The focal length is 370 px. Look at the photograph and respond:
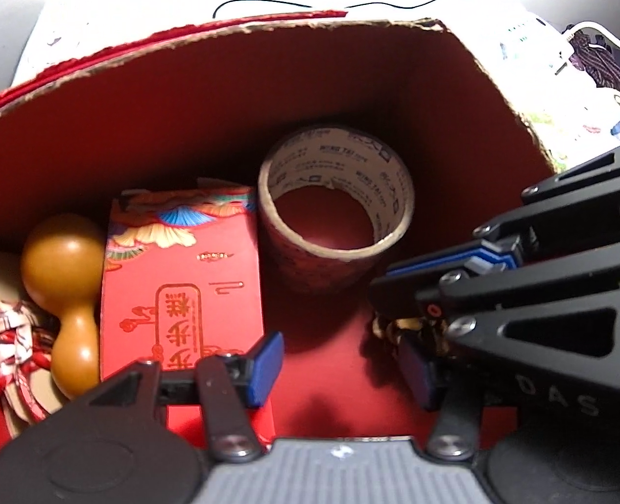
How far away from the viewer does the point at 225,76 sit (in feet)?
0.479

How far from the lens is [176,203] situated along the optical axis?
186 mm

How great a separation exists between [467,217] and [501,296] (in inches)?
4.76

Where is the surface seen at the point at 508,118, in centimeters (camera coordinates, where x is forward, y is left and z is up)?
(13.8, -8.8, 6.0)

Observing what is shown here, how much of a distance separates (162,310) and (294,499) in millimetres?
136

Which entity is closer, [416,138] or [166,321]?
[166,321]

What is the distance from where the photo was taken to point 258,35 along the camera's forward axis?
131 mm

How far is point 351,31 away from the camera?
146 mm

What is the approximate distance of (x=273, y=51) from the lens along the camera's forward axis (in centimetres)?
14.3

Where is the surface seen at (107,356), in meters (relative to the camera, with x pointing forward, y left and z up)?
(0.150, 0.097, -0.049)

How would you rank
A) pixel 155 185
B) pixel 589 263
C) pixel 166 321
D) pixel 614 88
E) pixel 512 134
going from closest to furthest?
pixel 589 263 → pixel 512 134 → pixel 166 321 → pixel 155 185 → pixel 614 88

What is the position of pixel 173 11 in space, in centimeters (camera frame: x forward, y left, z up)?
(32.3, 16.0, 26.7)

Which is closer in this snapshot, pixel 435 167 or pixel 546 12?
pixel 435 167

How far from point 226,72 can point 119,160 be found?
70 mm

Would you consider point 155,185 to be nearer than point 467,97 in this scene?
No

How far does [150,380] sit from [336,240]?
0.558 ft

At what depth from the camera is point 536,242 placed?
0.366 feet

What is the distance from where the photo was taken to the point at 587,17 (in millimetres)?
673

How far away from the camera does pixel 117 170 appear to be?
0.168 metres

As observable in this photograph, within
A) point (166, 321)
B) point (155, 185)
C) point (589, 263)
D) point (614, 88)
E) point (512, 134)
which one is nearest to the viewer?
point (589, 263)

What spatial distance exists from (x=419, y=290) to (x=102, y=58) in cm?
14.9

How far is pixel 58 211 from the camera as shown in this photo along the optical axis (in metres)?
0.169

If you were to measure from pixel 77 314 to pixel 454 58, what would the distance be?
0.772 ft
